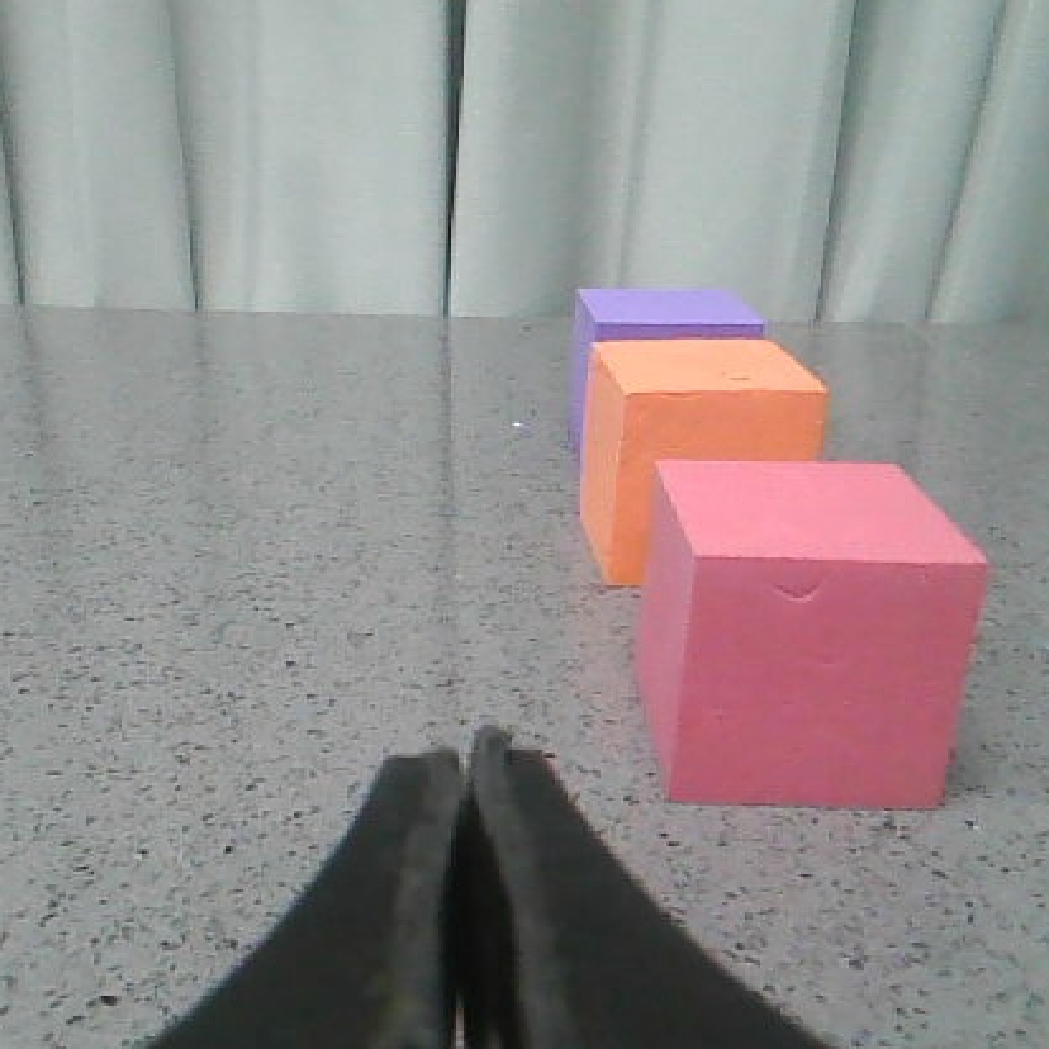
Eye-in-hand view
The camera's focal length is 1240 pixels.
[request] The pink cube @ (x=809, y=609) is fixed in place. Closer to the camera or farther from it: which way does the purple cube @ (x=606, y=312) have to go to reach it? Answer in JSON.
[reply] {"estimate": "closer"}
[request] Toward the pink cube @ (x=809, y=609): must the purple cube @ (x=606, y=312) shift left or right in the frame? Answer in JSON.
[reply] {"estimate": "right"}
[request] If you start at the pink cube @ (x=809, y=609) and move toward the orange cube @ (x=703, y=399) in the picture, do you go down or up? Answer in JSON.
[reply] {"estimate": "up"}
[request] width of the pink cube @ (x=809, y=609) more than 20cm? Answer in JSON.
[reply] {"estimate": false}
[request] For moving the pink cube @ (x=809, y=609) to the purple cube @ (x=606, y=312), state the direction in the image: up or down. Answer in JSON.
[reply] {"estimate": "up"}
